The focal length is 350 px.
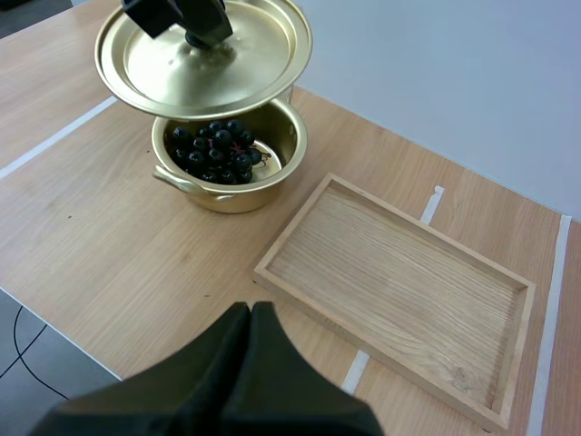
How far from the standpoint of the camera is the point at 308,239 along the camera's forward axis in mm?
393

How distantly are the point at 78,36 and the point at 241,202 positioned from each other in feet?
1.41

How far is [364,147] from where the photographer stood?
0.49 metres

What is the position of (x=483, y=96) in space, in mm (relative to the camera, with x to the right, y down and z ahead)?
(227, -149, 415)

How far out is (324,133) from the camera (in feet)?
1.64

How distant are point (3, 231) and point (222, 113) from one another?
0.29 m

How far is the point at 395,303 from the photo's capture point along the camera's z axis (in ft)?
1.19

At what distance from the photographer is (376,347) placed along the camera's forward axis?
323mm

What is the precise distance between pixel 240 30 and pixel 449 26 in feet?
0.79

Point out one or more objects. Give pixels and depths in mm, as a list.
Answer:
- grapes [218, 151]: 382 mm
- lid [182, 73]: 265 mm
- tray [390, 272]: 383 mm
- pot [227, 195]: 349 mm

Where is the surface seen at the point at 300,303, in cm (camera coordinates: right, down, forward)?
(0.8, 8.1, 34.4)

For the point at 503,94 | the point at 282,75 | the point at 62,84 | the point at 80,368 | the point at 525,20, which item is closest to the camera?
the point at 282,75

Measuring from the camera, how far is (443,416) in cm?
31.8

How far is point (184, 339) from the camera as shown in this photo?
327 millimetres

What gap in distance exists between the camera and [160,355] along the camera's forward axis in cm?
31.7

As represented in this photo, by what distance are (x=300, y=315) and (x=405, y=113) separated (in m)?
0.32

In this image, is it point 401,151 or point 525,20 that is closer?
point 525,20

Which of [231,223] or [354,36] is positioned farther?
[354,36]
